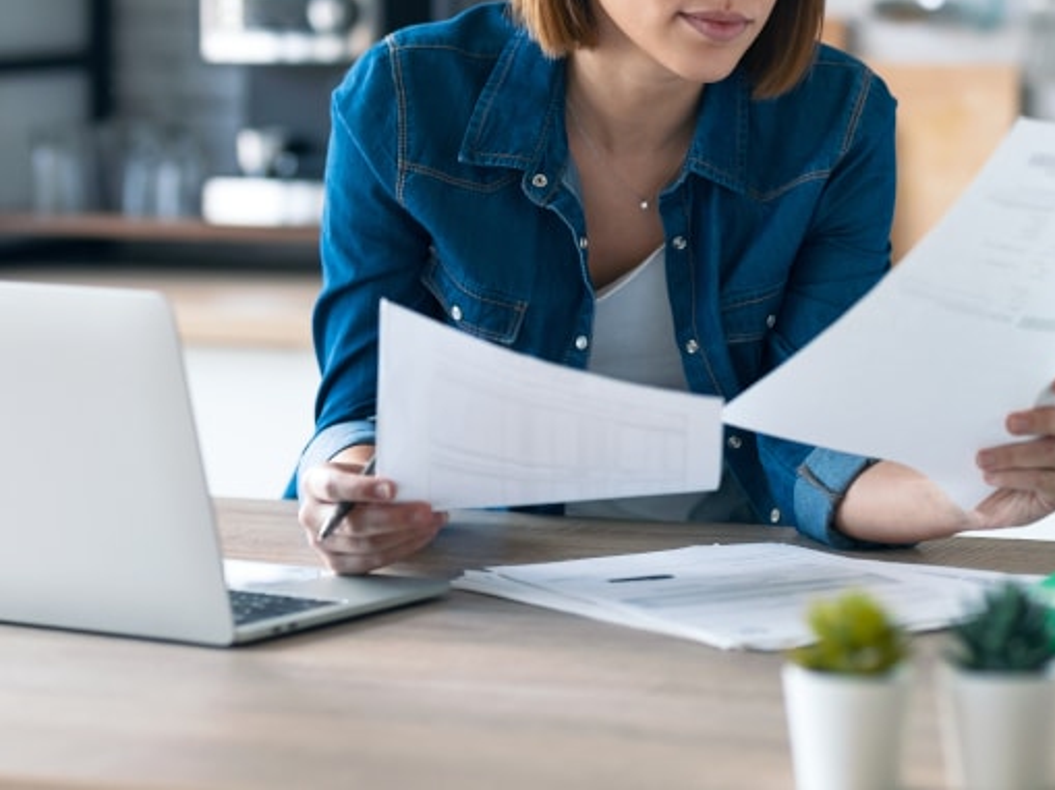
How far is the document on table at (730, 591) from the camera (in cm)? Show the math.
Opposite edges: (453, 581), (1001, 581)
True span ≈ 38.0 cm
Span in the image = 1001 − 453 = 548 px
Focal length ≈ 2260 px
Depth = focal length × true span / span in the image = 2260 × 38.0 / 548 = 156.7 cm
